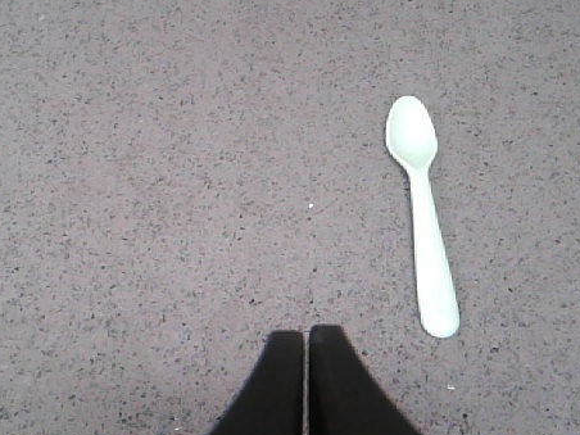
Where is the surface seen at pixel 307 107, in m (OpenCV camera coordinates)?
(0.012, -0.073, 0.418)

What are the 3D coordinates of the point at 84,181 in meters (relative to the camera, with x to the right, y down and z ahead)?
(-0.123, -0.022, 0.384)

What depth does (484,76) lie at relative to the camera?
44.0cm

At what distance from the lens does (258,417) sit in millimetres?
85

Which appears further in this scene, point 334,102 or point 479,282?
point 334,102

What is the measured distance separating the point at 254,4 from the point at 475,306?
0.858 feet

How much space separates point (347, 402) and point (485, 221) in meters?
0.320

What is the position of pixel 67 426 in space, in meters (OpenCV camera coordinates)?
(-0.110, 0.104, 0.321)

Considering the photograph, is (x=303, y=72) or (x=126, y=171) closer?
(x=126, y=171)

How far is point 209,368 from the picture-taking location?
337 mm

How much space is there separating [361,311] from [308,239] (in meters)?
0.053

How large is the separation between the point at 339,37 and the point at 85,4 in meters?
0.180

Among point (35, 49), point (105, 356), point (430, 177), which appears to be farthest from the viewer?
point (35, 49)

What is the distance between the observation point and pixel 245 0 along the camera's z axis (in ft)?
1.507

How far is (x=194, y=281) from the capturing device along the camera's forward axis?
0.358 metres

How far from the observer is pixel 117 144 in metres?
0.397

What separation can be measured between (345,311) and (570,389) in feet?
0.417

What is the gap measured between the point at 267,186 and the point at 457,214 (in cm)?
11.8

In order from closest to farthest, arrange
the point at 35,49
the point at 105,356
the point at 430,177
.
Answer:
1. the point at 105,356
2. the point at 430,177
3. the point at 35,49

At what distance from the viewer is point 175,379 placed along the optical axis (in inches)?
13.14

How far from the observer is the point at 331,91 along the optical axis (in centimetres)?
42.6

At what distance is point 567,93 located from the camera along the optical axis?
0.436 meters

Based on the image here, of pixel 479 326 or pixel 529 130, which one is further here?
pixel 529 130
